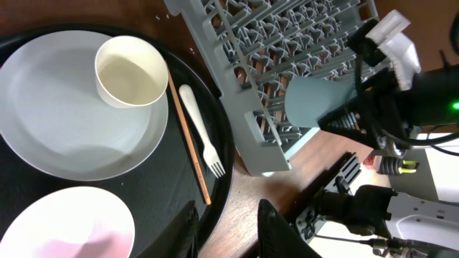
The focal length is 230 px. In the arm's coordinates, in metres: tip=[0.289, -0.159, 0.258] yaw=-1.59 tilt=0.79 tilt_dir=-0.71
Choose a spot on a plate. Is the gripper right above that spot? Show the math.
Plate: pixel (84, 140)
Going straight down, the gripper lands at: (125, 173)
Error right in the image ≈ -0.047 m
Error up in the image ≈ 0.042 m
Image right, in the arm's axes = (cos(yaw), sin(yaw)) = (cos(-1.59), sin(-1.59)) = (-0.019, -1.000)
Image up, in the arm's axes = (-sin(yaw), cos(yaw)) = (1.000, -0.019)
Move = error right * image right + error up * image up = -0.047 * (-0.019, -1.000) + 0.042 * (1.000, -0.019) = (0.043, 0.046) m
New position = tip + move = (0.289, -0.159) + (0.043, 0.046) = (0.332, -0.113) m
Distance to move = sqrt(0.043^2 + 0.046^2) = 0.063 m
Lined up (within 0.02 m)? 0.063 >= 0.02, so no
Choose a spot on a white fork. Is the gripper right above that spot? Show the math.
White fork: pixel (211, 156)
Going straight down, the gripper lands at: (125, 173)
Error right in the image ≈ 0.135 m
Error up in the image ≈ 0.024 m
Image right, in the arm's axes = (cos(yaw), sin(yaw)) = (cos(-1.59), sin(-1.59)) = (-0.019, -1.000)
Image up, in the arm's axes = (-sin(yaw), cos(yaw)) = (1.000, -0.019)
Move = error right * image right + error up * image up = 0.135 * (-0.019, -1.000) + 0.024 * (1.000, -0.019) = (0.021, -0.135) m
New position = tip + move = (0.289, -0.159) + (0.021, -0.135) = (0.310, -0.294) m
Distance to move = sqrt(0.021^2 + (-0.135)^2) = 0.137 m
Lined up (within 0.02 m)? 0.137 >= 0.02, so no
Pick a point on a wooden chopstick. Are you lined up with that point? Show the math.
Wooden chopstick: pixel (204, 192)
Going straight down, the gripper lands at: (125, 173)
Error right in the image ≈ 0.126 m
Error up in the image ≈ -0.035 m
Image right, in the arm's axes = (cos(yaw), sin(yaw)) = (cos(-1.59), sin(-1.59)) = (-0.019, -1.000)
Image up, in the arm's axes = (-sin(yaw), cos(yaw)) = (1.000, -0.019)
Move = error right * image right + error up * image up = 0.126 * (-0.019, -1.000) + (-0.035) * (1.000, -0.019) = (-0.037, -0.125) m
New position = tip + move = (0.289, -0.159) + (-0.037, -0.125) = (0.252, -0.284) m
Distance to move = sqrt((-0.037)^2 + (-0.125)^2) = 0.130 m
Lined up (within 0.02 m)? 0.130 >= 0.02, so no
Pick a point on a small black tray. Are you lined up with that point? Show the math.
Small black tray: pixel (155, 188)
Going straight down, the gripper lands at: (125, 173)
Error right in the image ≈ 0.046 m
Error up in the image ≈ -0.024 m
Image right, in the arm's axes = (cos(yaw), sin(yaw)) = (cos(-1.59), sin(-1.59)) = (-0.019, -1.000)
Image up, in the arm's axes = (-sin(yaw), cos(yaw)) = (1.000, -0.019)
Move = error right * image right + error up * image up = 0.046 * (-0.019, -1.000) + (-0.024) * (1.000, -0.019) = (-0.025, -0.046) m
New position = tip + move = (0.289, -0.159) + (-0.025, -0.046) = (0.264, -0.205) m
Distance to move = sqrt((-0.025)^2 + (-0.046)^2) = 0.052 m
Lined up (within 0.02 m)? 0.052 >= 0.02, so no
